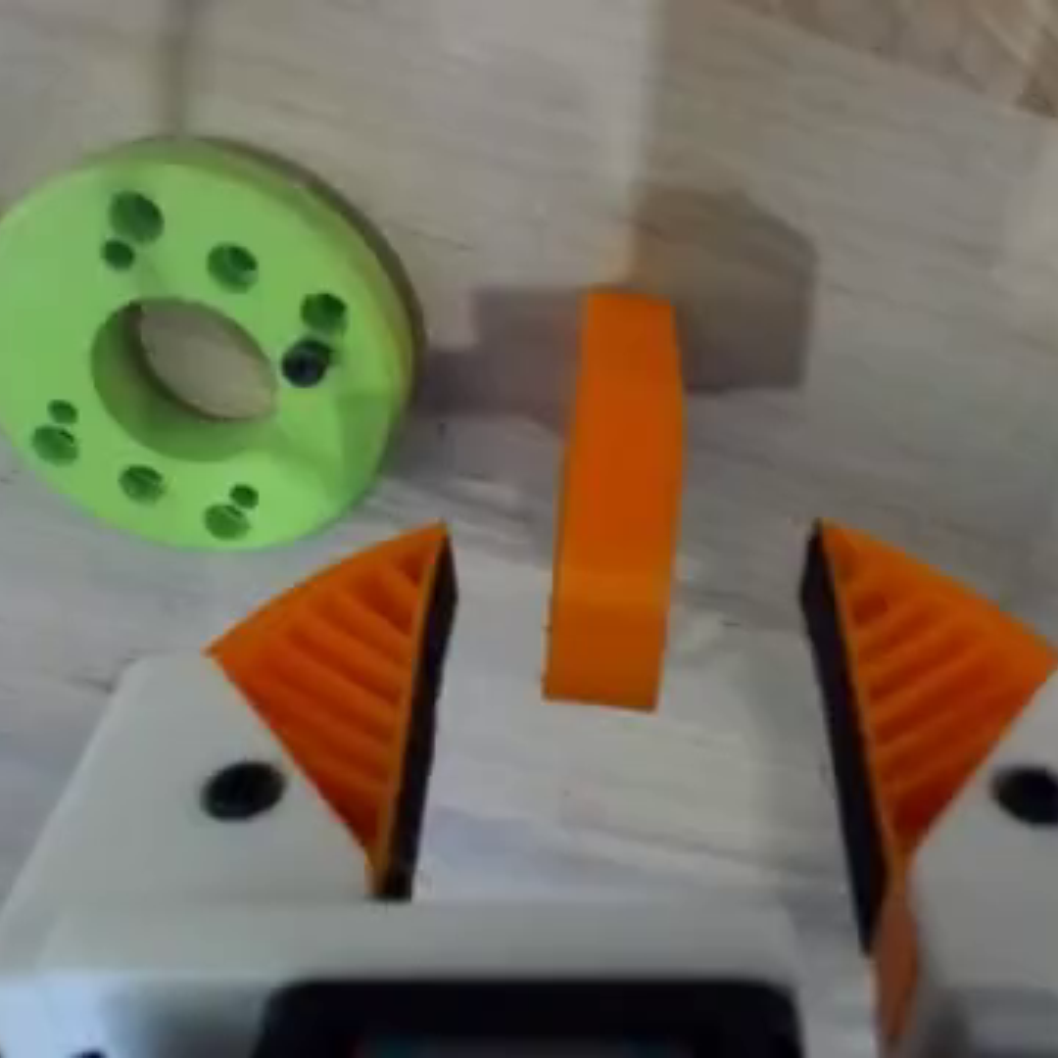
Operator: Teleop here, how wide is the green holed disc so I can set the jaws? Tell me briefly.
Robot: The true width of the green holed disc is 8.5 centimetres.
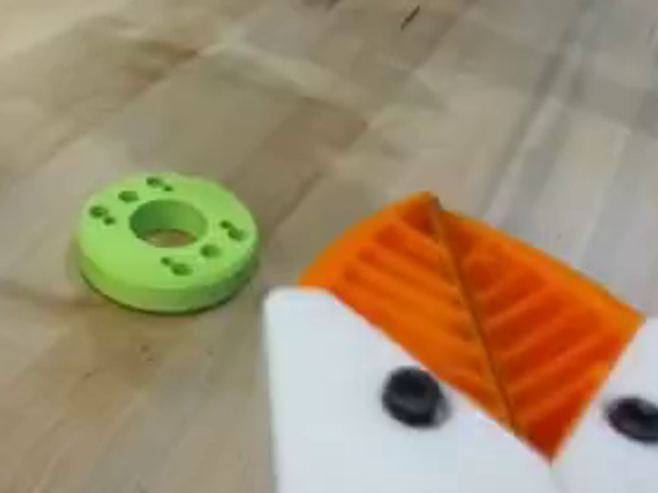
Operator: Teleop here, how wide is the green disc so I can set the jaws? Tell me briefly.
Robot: The true width of the green disc is 8.4 centimetres.
